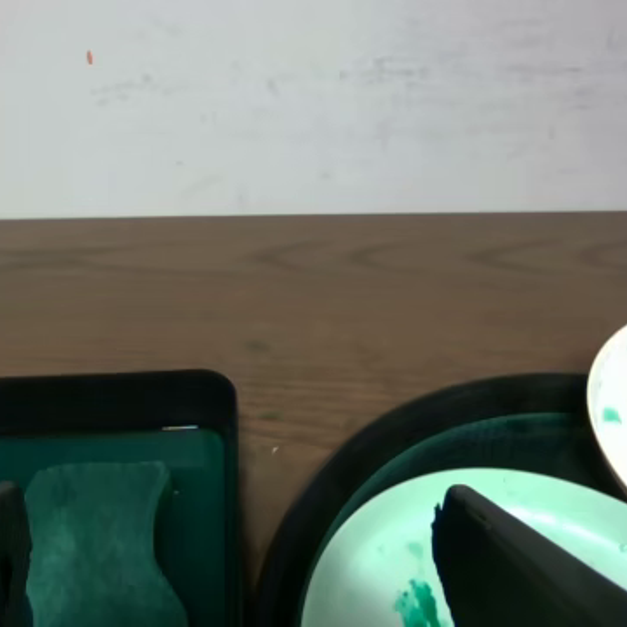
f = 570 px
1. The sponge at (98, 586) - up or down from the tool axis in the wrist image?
down
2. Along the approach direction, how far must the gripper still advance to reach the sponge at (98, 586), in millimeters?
90 mm
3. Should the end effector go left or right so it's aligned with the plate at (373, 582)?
right
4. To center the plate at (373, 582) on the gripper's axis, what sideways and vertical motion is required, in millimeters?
right: 63 mm; down: 142 mm
